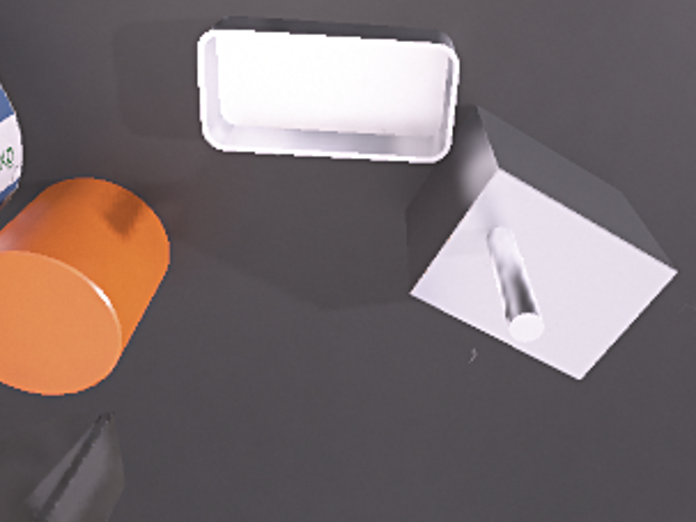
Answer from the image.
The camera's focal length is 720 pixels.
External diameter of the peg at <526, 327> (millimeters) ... 8
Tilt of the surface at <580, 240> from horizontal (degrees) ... 0
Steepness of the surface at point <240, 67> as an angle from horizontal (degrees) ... 0
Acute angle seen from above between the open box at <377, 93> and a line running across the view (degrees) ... 2
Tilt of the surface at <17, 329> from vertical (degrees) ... 90
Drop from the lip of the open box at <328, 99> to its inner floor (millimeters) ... 21
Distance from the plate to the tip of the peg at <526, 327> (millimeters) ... 46
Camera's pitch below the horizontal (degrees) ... 61
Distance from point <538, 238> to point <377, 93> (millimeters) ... 80
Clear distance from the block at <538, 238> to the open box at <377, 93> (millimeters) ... 5
